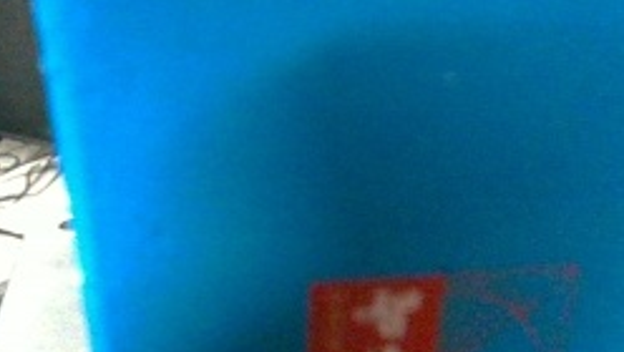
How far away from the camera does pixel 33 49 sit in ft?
4.596

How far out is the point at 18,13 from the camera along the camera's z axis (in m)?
1.341

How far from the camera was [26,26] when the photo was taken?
1.360 m

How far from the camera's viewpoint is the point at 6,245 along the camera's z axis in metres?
1.455
